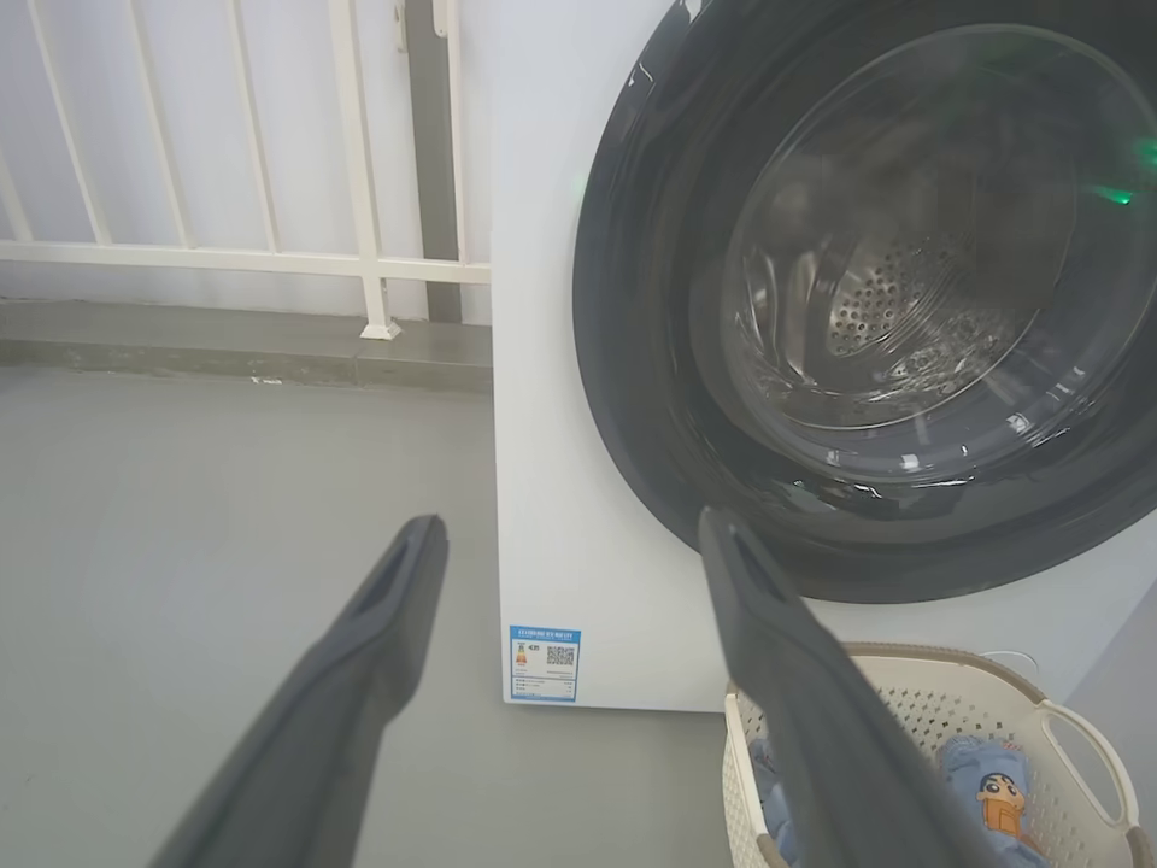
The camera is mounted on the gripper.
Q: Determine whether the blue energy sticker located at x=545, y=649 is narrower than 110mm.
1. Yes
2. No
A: 1
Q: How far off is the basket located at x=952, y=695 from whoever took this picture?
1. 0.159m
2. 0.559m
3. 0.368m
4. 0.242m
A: 2
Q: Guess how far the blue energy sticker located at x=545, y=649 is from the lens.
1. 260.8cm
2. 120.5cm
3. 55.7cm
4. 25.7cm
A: 3
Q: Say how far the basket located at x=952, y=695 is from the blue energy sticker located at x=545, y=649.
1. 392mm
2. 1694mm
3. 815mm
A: 1
